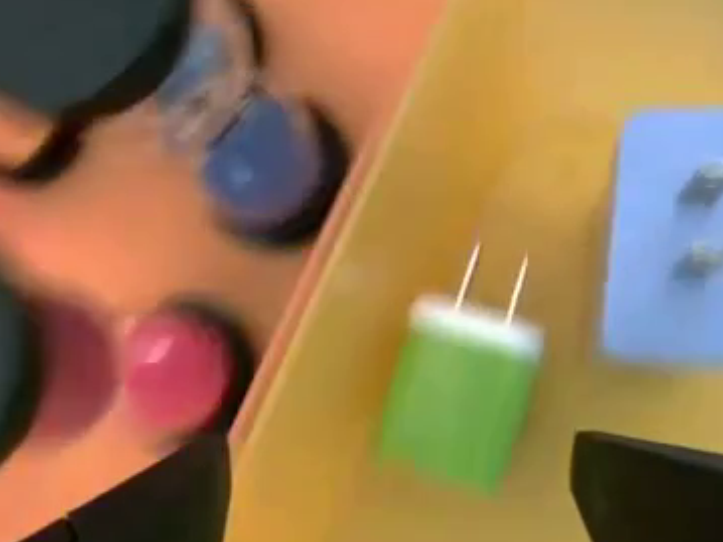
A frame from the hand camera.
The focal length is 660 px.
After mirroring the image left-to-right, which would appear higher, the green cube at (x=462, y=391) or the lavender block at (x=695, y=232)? the lavender block
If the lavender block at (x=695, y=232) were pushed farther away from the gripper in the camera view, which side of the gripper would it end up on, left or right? right
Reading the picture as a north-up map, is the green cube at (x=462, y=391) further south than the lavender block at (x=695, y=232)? yes
